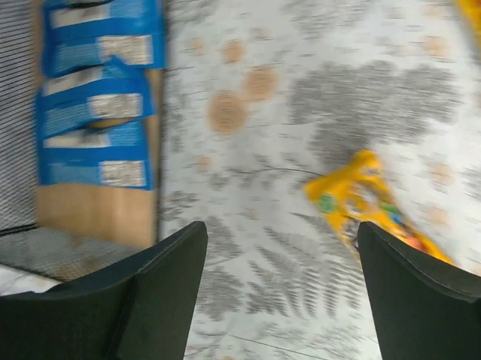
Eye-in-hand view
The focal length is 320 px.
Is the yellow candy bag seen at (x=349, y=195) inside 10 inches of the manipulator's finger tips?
Yep.
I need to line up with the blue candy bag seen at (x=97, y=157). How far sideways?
Left by 7.0 inches.
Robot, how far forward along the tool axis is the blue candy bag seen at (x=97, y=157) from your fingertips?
5.2 inches.
